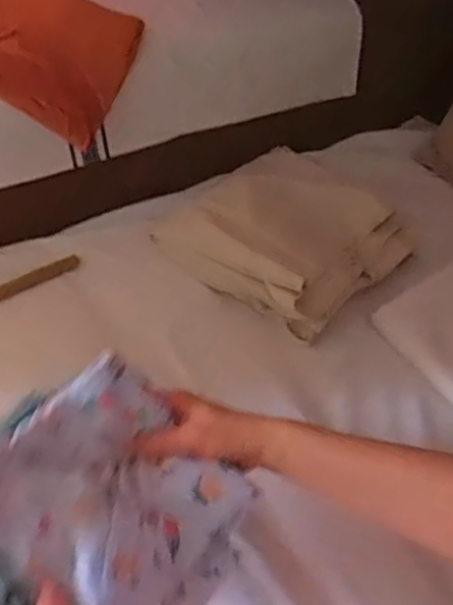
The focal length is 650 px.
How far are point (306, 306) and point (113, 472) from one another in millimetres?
343

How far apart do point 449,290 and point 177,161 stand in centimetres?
40.3

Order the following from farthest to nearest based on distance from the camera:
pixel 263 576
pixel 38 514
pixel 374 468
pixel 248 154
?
pixel 248 154 > pixel 263 576 > pixel 374 468 > pixel 38 514

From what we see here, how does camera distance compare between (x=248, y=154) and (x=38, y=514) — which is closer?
(x=38, y=514)

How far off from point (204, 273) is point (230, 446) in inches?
12.34

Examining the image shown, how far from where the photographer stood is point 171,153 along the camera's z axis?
877mm

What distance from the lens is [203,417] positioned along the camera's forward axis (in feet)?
1.819

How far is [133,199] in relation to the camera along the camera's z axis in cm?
87.2

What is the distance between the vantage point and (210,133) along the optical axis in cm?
90.3

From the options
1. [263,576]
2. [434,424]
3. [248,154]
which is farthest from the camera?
[248,154]

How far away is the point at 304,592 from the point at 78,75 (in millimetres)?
616

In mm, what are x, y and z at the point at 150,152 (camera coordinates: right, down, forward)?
(-101, -200, 857)

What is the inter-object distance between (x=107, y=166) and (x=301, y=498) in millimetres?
476

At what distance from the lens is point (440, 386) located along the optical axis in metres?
0.797

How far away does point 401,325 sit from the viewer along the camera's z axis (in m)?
0.833

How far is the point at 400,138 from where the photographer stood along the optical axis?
1.126 meters

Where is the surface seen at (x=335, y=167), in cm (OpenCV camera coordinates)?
(16.9, -21.0, 100.1)

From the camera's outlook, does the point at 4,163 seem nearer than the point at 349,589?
No

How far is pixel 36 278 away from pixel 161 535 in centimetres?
39.0

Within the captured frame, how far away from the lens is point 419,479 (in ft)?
1.674

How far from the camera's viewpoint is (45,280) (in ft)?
2.592

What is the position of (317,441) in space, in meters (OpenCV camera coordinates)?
(0.076, 0.116, 0.549)

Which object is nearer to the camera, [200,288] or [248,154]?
[200,288]
